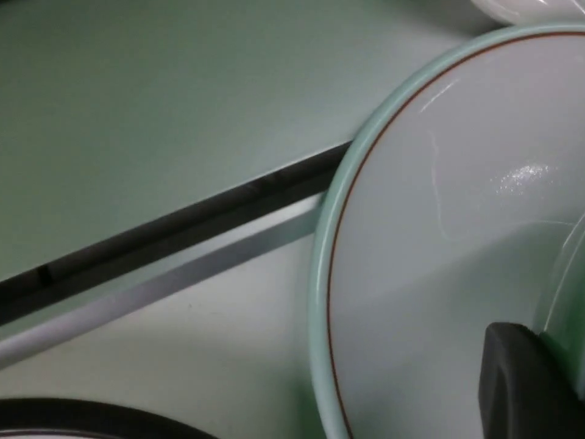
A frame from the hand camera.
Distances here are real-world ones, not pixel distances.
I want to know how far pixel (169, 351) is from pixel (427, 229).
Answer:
8.0 centimeters
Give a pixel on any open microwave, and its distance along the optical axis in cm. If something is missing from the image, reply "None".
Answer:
None
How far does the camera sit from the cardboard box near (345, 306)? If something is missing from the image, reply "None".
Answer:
None
